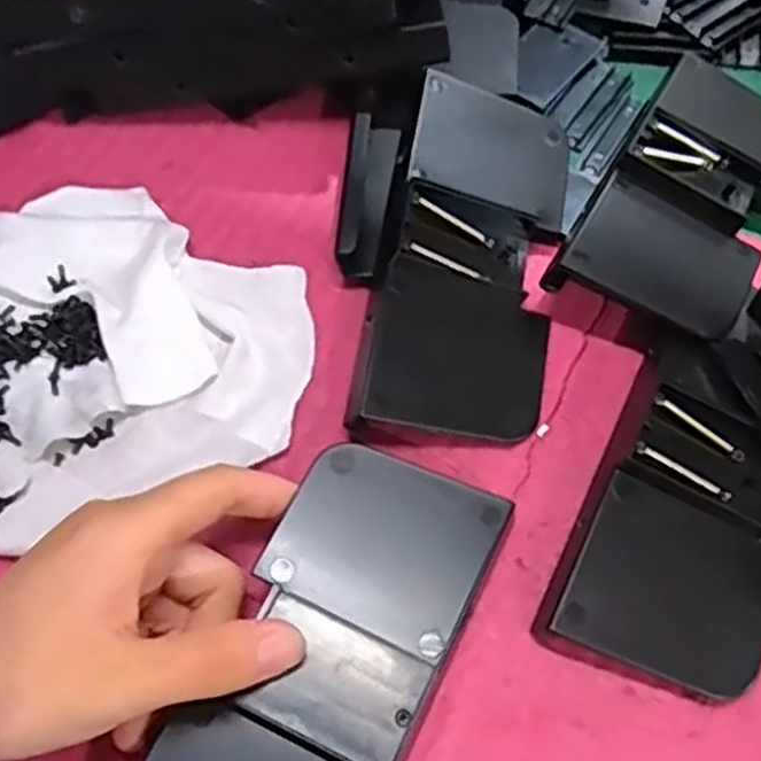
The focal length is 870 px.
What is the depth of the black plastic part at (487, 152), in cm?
37.8
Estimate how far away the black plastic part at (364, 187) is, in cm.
37.8
